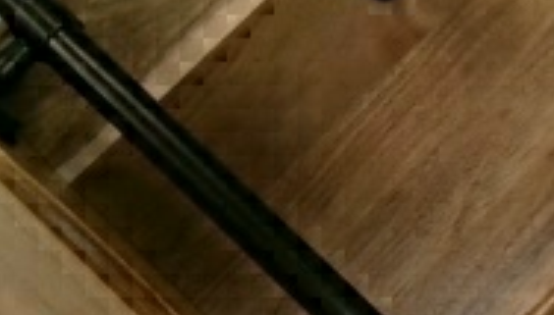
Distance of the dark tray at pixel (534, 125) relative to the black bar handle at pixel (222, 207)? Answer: The distance is about 16.8 cm.
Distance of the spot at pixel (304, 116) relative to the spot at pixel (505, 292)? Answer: The distance is about 13.3 cm.
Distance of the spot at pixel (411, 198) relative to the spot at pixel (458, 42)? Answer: The distance is about 8.4 cm.
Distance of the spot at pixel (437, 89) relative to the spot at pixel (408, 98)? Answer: The distance is about 1.6 cm.
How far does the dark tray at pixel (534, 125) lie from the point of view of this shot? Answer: 44.7 cm or so.
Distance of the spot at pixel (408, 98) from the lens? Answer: 45.8 cm from the camera.
